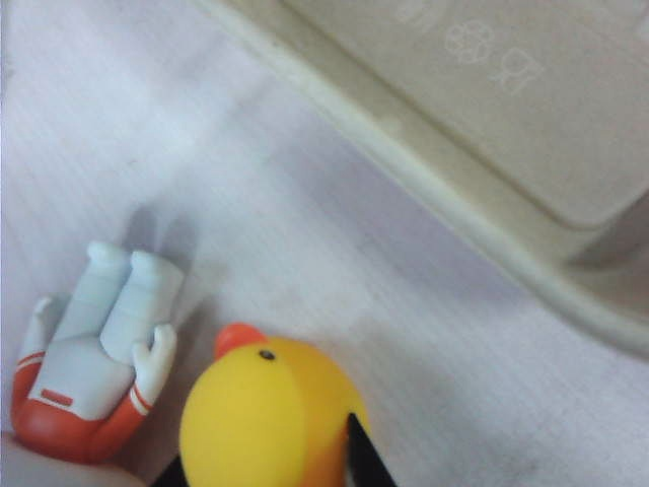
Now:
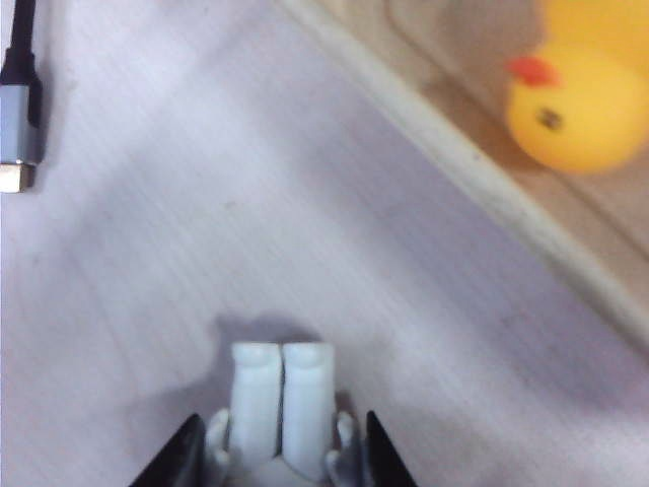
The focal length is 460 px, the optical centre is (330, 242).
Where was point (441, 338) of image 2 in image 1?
[306, 263]
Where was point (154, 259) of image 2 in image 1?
[70, 209]
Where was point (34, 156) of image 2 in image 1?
out of view
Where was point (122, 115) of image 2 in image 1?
[51, 95]
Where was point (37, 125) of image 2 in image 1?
out of view
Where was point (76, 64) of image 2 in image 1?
[18, 58]
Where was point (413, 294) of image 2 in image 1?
[283, 228]
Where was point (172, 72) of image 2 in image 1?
[93, 59]
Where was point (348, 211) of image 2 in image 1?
[231, 163]
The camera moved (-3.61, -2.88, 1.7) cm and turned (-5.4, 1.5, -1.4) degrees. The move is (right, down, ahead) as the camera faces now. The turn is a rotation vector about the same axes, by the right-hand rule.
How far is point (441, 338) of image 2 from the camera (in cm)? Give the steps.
Match in image 1: (306, 263)
Lens distortion: small
Without the rotation = (306, 263) rotated by (5.4, -1.5, 1.4) degrees = (294, 219)
Shift in x = 294 − 441 = -147 px
Pixels from centre = 294 − 330 = -36 px
Depth = (focal length × move right − pixels from centre × move ahead) / shift = (460 × (-3.61) − (-36) × 1.7) / (-147) = (-1660.6 − (-61.2)) / (-147) = -1599.4 / (-147) = 10.9 cm
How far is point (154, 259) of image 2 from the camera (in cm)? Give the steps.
Match in image 1: (70, 209)
Lens distortion: small
Without the rotation = (70, 209) rotated by (5.4, -1.5, 1.4) degrees = (52, 157)
Shift in x = 52 − 154 = -102 px
Pixels from centre = 52 − 330 = -278 px
Depth = (focal length × move right − pixels from centre × move ahead) / shift = (460 × (-3.61) − (-278) × 1.7) / (-102) = (-1660.6 − (-472.6)) / (-102) = -1188 / (-102) = 11.6 cm
